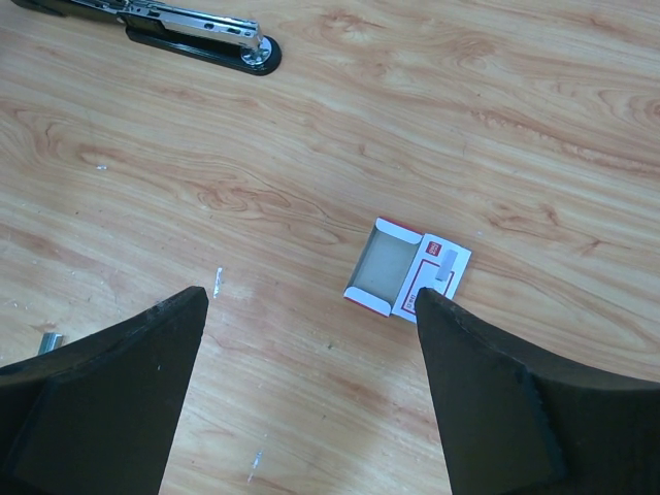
(1) How far from the tips of my gripper is the box at pixel (404, 260), in millimetres? A rough figure will do. Reply in plain English.
Solution: Distance is 184 millimeters.
(2) Tell me whether the stapler at pixel (228, 41) is left or right of the end effector. Reply in plain English.
Solution: Looks like left.
(3) How much more forward travel do the fingers need to be level with the stapler at pixel (228, 41), in millimetres? A rough figure will do. Reply in plain English.
Solution: About 280 millimeters along the axis.
